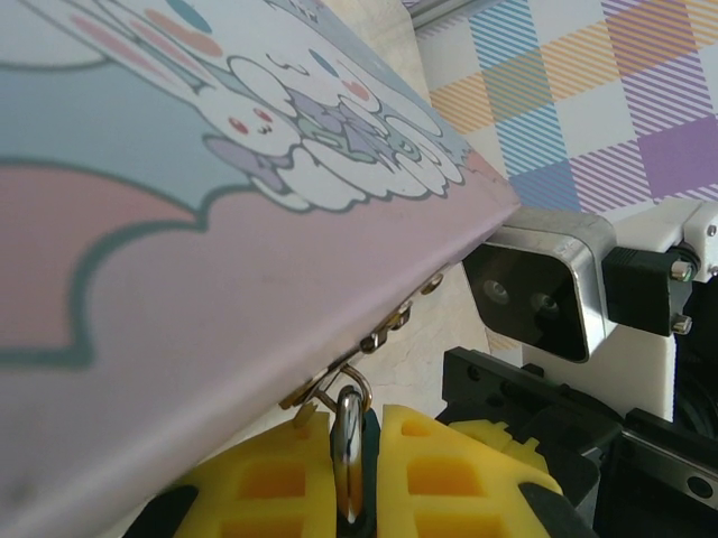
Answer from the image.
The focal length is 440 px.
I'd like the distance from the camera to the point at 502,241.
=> 5.2 inches.
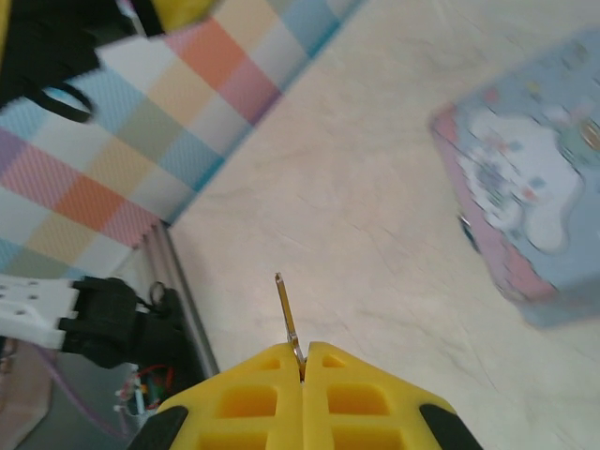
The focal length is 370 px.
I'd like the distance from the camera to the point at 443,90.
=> 16.6 inches.
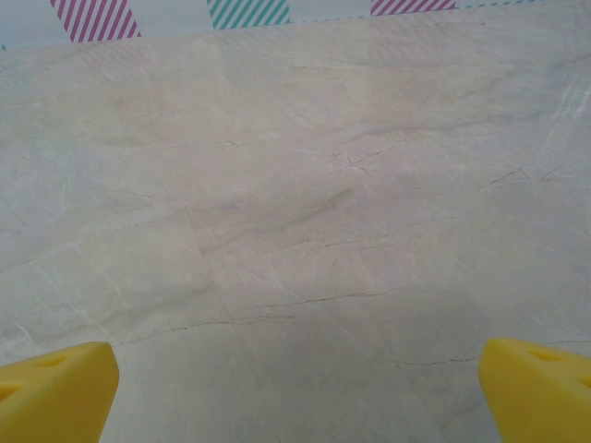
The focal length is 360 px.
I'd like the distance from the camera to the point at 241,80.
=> 12.3 inches.
